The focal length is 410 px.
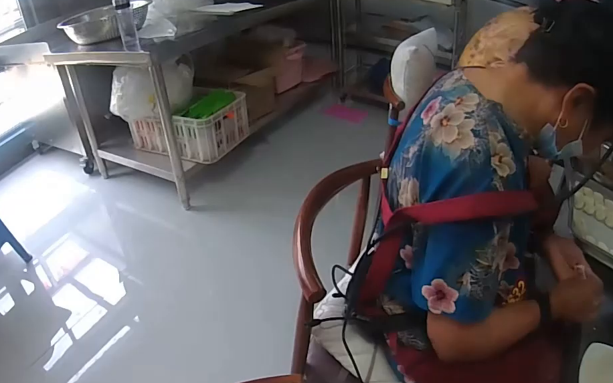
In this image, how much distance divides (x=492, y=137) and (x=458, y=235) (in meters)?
0.132

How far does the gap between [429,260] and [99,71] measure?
1.726 m

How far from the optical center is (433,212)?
51.0 centimetres

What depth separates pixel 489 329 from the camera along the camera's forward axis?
21.11 inches

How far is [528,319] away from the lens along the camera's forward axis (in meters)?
0.564

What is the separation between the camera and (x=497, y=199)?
1.509ft

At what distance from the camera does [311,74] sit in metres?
2.704

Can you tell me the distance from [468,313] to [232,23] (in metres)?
2.227

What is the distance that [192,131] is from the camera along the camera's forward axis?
1.723 m

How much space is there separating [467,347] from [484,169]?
0.258m

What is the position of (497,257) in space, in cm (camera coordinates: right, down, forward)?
(25.4, 7.3, 49.6)

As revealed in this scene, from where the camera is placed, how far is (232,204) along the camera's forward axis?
2.025 metres

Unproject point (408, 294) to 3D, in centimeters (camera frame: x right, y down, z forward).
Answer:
(16.4, 15.2, 61.8)

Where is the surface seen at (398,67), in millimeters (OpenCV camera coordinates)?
(280, -361, 1149)

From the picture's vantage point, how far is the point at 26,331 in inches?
57.08

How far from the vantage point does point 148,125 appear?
1.801 m
